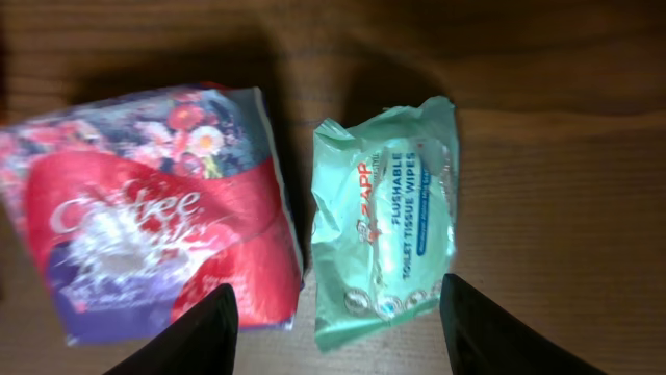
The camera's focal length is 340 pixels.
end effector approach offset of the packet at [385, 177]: 2.4in
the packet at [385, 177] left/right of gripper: Right
